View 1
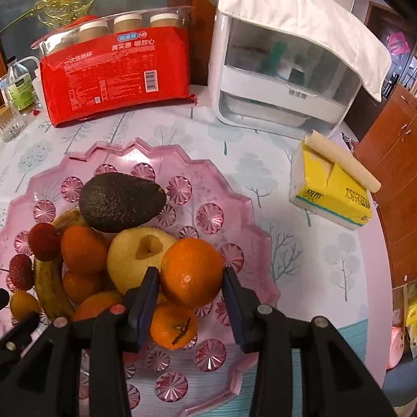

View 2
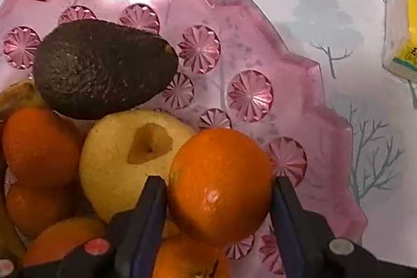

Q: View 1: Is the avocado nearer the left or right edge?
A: Left.
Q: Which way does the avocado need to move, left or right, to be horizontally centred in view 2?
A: Right.
